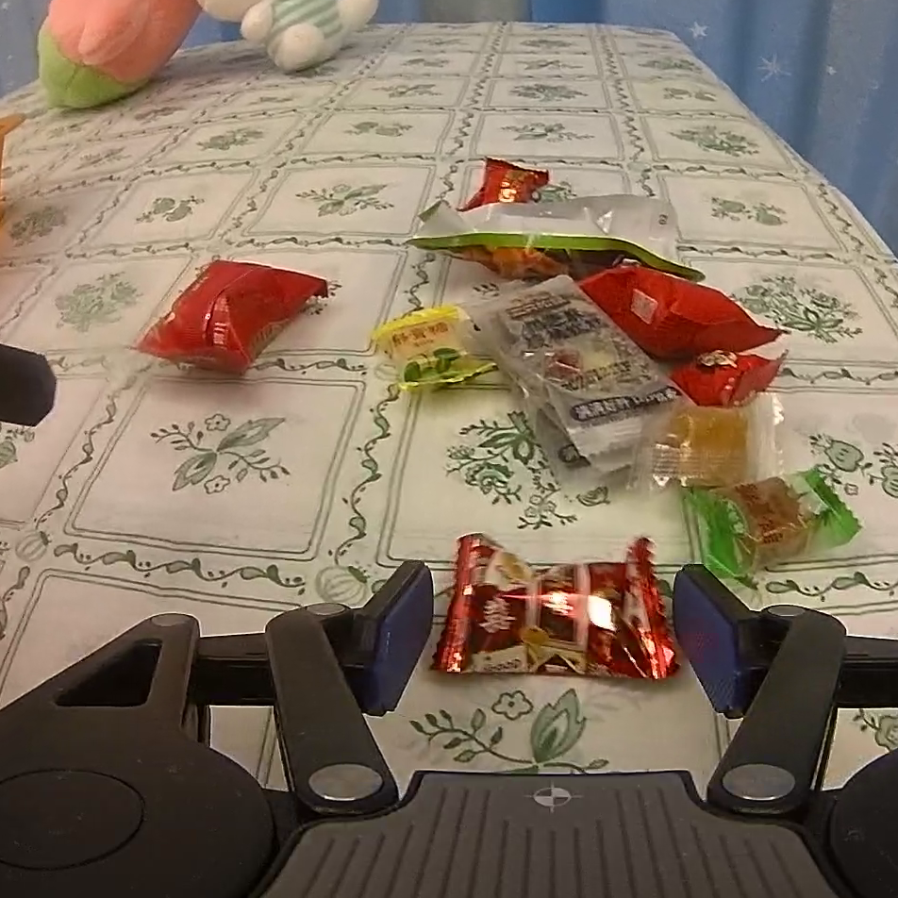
The span of the red packet near 675,317 from edge to edge is 1.1 in.
The span of the red packet near 675,317 along its longest direction is 2.5 in.
Looking at the pink-and-green plush and the red packet near 675,317, what sits nearer the lens is the red packet.
